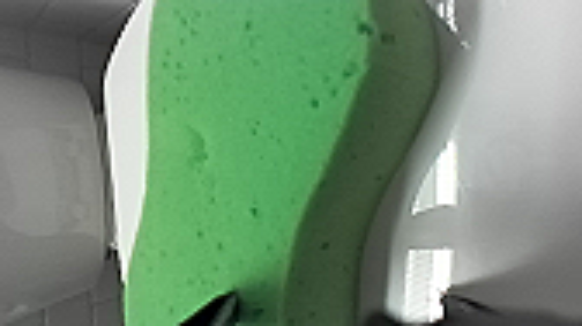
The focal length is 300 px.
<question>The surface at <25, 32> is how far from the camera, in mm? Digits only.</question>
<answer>459</answer>
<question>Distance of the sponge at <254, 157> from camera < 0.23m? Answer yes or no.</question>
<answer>Yes</answer>
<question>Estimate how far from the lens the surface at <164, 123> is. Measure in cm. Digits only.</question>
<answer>14.0</answer>
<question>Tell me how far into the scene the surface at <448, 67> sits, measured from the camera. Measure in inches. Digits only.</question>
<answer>4.4</answer>
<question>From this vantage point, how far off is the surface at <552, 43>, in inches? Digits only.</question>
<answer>3.7</answer>
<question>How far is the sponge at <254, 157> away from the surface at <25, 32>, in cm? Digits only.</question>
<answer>55.9</answer>
